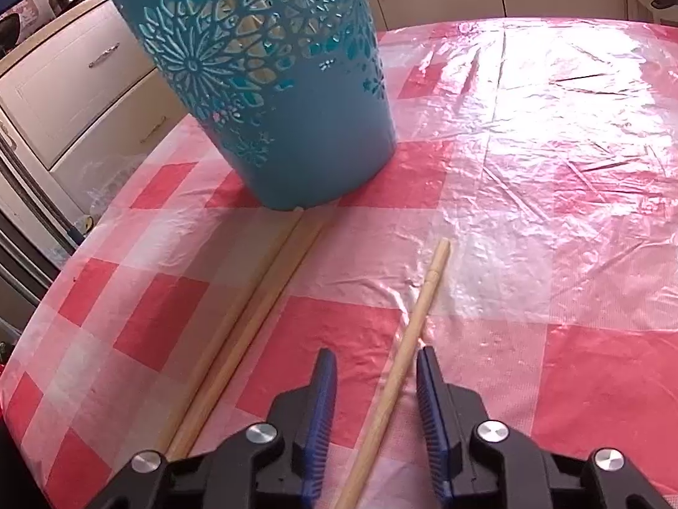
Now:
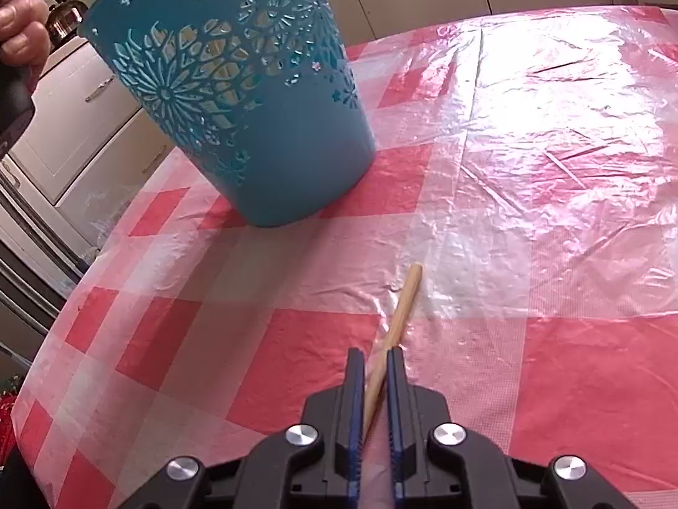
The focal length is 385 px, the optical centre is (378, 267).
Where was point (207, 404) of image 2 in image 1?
[215, 390]
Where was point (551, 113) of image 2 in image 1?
[572, 124]
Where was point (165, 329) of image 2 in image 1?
[169, 308]
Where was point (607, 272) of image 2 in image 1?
[623, 286]
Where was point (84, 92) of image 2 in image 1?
[88, 57]
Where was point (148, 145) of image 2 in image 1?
[148, 115]
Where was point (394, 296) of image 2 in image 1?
[415, 292]
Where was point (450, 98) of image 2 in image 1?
[472, 97]
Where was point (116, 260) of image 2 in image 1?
[116, 232]
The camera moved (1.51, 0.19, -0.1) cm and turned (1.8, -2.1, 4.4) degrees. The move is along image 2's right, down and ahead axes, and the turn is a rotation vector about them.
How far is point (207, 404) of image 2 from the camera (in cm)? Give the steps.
In image 1: (215, 390)
Lens distortion: too large to triangulate
Depth ≈ 15.0 cm
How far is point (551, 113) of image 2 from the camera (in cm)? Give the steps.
In image 1: (572, 124)
Lens distortion: too large to triangulate
Depth ≈ 18.9 cm
